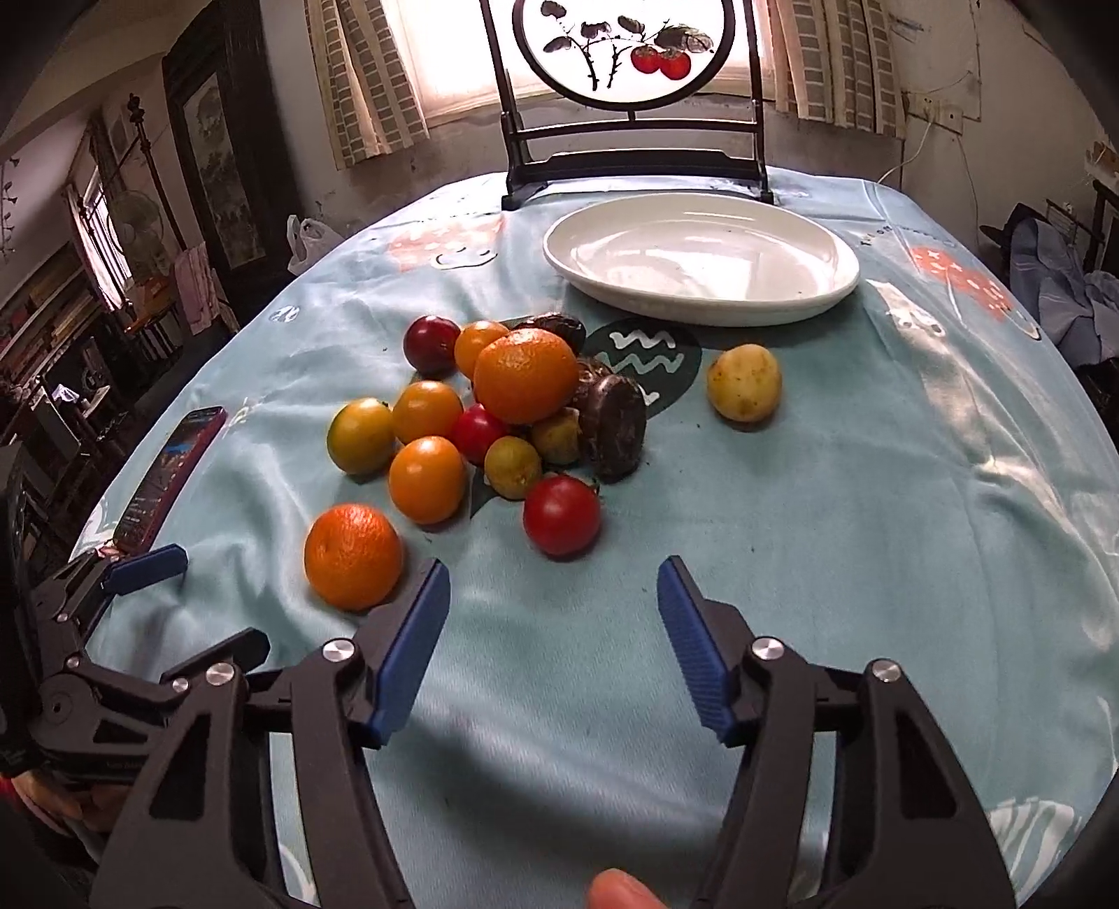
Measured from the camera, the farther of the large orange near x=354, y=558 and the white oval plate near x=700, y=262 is the white oval plate.
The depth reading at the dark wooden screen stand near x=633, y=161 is 48.3 cm.
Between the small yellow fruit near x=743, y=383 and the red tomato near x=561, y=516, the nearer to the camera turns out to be the red tomato.
